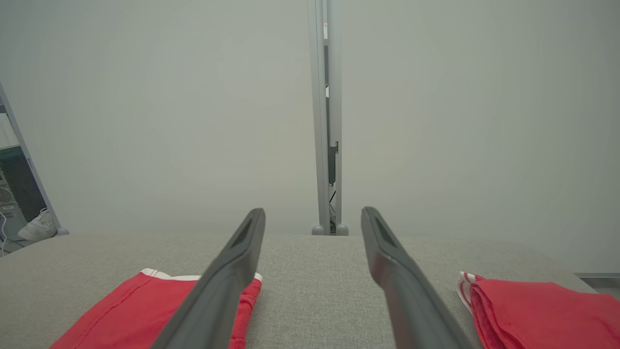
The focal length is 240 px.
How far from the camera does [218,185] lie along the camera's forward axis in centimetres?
74.5

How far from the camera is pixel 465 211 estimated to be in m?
0.688

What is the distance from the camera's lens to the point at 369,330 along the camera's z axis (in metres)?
0.248

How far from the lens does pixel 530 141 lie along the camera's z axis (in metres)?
0.605

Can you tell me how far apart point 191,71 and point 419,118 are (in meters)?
0.633

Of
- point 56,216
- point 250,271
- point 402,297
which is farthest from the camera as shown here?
point 56,216

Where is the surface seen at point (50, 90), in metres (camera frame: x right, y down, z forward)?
(-0.794, -0.318, 0.688)

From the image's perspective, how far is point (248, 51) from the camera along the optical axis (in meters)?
0.624

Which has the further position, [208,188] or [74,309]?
[208,188]

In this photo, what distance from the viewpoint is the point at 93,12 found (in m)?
0.615

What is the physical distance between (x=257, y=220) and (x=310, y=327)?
205 millimetres

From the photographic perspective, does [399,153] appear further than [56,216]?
No

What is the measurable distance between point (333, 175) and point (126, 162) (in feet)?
2.152

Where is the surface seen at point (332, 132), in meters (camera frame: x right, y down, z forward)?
(0.063, -0.176, 0.675)

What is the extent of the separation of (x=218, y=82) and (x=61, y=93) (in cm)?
50.6

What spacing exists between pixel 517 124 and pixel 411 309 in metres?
0.767

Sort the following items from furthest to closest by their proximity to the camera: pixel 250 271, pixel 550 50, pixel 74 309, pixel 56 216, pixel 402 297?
pixel 56 216, pixel 550 50, pixel 74 309, pixel 250 271, pixel 402 297

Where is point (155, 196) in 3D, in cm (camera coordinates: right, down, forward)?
(-50.7, 0.8, 77.7)

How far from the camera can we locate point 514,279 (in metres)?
0.312

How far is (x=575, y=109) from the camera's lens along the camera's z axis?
1.851ft

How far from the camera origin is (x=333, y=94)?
2.113 feet

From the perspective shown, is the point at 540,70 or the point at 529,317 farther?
the point at 540,70

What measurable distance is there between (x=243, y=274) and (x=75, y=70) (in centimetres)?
96.4
